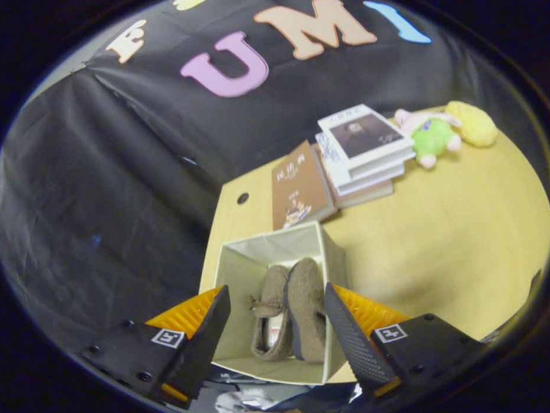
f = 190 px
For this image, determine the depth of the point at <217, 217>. 0.725 meters
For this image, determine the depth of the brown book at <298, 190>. 0.476 meters
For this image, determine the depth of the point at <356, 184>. 0.397 meters
